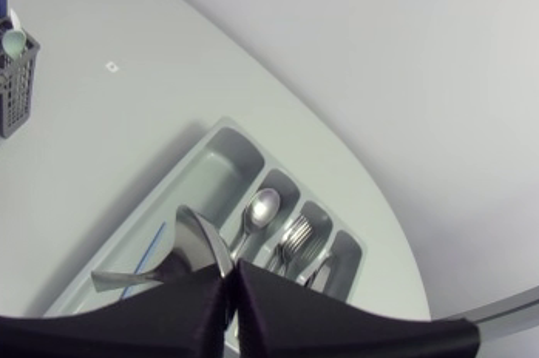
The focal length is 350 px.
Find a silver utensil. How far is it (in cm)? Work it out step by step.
Position in the image: (292, 241)
Opposite edges: (278, 263), (308, 219)
Apparent size = sqrt((308 - 278)**2 + (263 - 219)**2) = 53 px
True size ~ 7.7 cm
Distance from the camera = focal length * true size / apparent size = 350 * 7.7 / 53 = 50.8 cm
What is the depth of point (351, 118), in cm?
66.4
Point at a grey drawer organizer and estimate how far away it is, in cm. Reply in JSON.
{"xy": [227, 168], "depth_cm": 49.7}
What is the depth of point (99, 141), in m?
0.42
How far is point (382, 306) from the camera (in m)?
0.53
